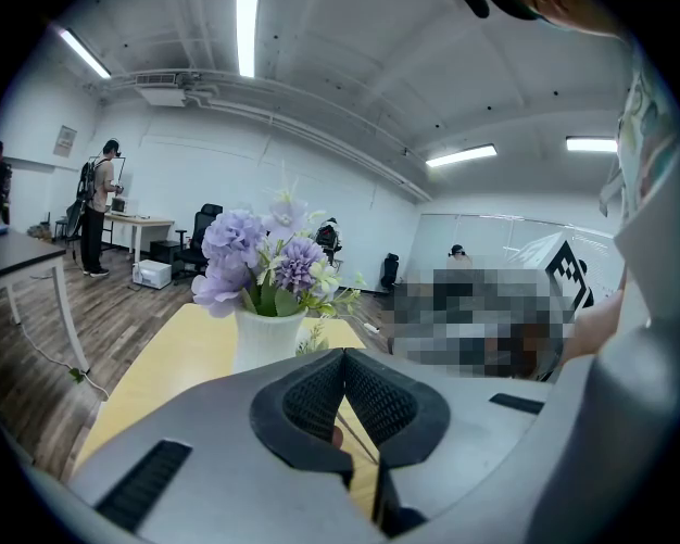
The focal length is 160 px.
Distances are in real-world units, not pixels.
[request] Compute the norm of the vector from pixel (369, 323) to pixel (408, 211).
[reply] I get 344 cm.
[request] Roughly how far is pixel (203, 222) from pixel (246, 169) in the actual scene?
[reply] Around 133 cm, point to point.
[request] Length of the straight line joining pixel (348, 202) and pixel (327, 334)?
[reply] I get 355 cm.
